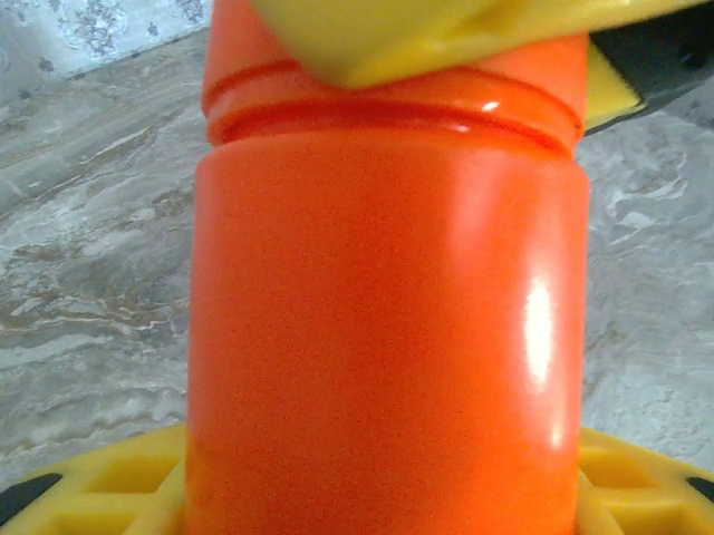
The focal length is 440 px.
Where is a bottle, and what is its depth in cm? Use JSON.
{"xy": [385, 336], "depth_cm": 4.6}
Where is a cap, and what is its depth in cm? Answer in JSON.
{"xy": [247, 57], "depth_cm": 4.9}
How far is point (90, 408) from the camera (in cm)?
22.9
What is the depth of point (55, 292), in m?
0.270
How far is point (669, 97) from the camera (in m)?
0.100
